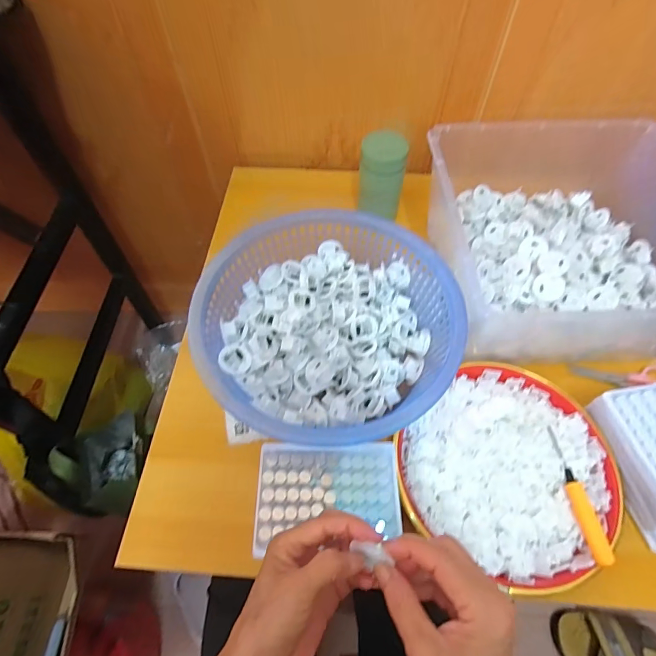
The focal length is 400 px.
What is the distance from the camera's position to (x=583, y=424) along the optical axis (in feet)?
1.387

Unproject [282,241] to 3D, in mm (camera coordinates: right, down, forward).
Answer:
(-56, -106, 487)

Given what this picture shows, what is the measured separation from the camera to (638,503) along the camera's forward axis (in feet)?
1.265

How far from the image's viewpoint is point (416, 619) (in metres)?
0.243

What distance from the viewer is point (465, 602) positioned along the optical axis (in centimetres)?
23.5

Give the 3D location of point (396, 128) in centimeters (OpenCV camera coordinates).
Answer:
(11.0, -32.0, 63.8)

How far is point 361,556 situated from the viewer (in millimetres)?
276

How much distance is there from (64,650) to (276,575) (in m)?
0.329

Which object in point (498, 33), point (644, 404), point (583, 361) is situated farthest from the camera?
point (498, 33)

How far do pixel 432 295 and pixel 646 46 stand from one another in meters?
0.480

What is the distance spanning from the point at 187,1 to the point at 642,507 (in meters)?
0.780

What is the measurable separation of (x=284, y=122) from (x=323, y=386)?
0.458m

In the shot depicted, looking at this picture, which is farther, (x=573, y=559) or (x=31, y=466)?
(x=31, y=466)

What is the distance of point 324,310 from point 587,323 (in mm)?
307

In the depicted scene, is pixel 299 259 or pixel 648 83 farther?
pixel 648 83

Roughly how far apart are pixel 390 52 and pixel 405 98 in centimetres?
6.6

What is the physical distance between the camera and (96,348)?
2.397ft

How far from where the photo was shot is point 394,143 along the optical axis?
20.80 inches

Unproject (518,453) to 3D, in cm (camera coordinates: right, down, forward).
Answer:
(19.7, 12.9, 41.0)

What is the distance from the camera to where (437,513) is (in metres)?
0.384

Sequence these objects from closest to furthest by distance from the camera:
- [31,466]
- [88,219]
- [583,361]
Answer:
1. [583,361]
2. [31,466]
3. [88,219]

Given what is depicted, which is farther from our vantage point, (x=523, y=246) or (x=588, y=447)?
(x=523, y=246)

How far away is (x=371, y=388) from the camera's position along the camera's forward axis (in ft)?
1.473
